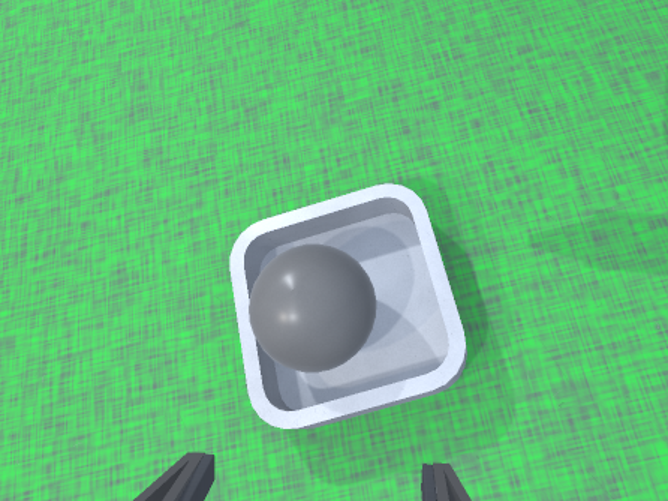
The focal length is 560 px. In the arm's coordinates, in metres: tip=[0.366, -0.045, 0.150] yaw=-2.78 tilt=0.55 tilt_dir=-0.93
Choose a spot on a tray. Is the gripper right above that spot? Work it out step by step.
Tray: pixel (400, 309)
Where the gripper would land: (419, 445)
Error right in the picture ~ -0.010 m
Error up in the picture ~ 0.061 m
Picture right, in the arm's axes = (cos(yaw), sin(yaw)) = (cos(-2.78), sin(-2.78)) = (-0.935, -0.354)
Picture up, in the arm's axes = (-sin(yaw), cos(yaw)) = (0.354, -0.935)
Move = error right * picture right + error up * picture up = -0.010 * (-0.935, -0.354) + 0.061 * (0.354, -0.935) = (0.031, -0.053) m
Target = tip + move = (0.366, -0.045) + (0.031, -0.053) = (0.397, -0.098) m
Length of the move = sqrt(0.031**2 + (-0.053)**2) = 0.061 m
Lined up (within 0.02 m)? 0.061 >= 0.02, so no
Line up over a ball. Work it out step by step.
Ball: pixel (312, 308)
Where the gripper would land: (419, 445)
Error right in the picture ~ -0.038 m
Error up in the picture ~ 0.051 m
Picture right, in the arm's axes = (cos(yaw), sin(yaw)) = (cos(-2.78), sin(-2.78)) = (-0.935, -0.354)
Picture up, in the arm's axes = (-sin(yaw), cos(yaw)) = (0.354, -0.935)
Move = error right * picture right + error up * picture up = -0.038 * (-0.935, -0.354) + 0.051 * (0.354, -0.935) = (0.054, -0.034) m
Target = tip + move = (0.366, -0.045) + (0.054, -0.034) = (0.420, -0.079) m
Length of the move = sqrt(0.054**2 + (-0.034)**2) = 0.064 m
Already lined up (within 0.02 m)? 0.064 >= 0.02, so no
